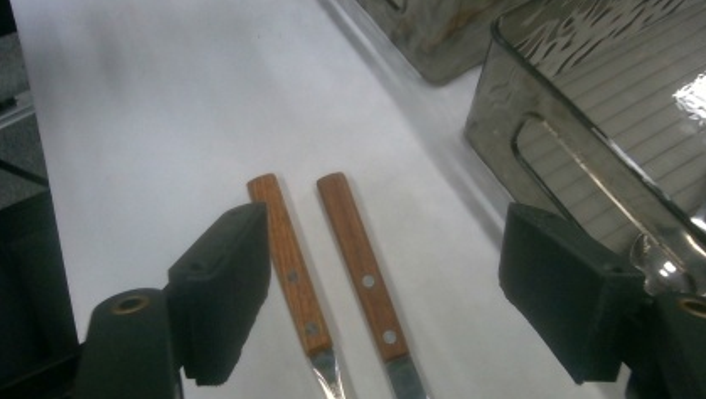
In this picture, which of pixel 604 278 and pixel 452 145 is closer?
pixel 604 278

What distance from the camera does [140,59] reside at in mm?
256

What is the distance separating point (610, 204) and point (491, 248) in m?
0.067

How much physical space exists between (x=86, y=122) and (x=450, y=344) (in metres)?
0.261

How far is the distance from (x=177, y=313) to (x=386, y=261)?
13.5 centimetres

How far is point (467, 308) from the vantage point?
0.177 metres

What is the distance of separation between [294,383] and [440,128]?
0.514 feet

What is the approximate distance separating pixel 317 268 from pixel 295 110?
101 mm

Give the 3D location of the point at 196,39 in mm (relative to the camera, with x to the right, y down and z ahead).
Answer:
(-111, -114, 258)

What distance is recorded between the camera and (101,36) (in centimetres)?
26.7

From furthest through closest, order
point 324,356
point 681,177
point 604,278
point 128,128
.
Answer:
point 128,128
point 681,177
point 324,356
point 604,278

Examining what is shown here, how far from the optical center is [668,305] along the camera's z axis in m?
0.064

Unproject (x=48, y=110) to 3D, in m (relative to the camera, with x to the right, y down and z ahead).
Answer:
(-0.208, -0.061, 0.246)

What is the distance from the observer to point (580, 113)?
12.5 centimetres

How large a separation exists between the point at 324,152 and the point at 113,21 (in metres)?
0.202

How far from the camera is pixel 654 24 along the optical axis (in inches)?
8.94

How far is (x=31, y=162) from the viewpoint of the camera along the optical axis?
1008 millimetres

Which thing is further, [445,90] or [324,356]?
[445,90]

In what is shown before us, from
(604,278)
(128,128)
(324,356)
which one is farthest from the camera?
(128,128)

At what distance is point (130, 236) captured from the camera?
0.206 metres

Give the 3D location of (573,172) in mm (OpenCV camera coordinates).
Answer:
(119, -15, 197)

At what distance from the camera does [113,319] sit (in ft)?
0.198

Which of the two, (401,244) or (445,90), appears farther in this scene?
(445,90)
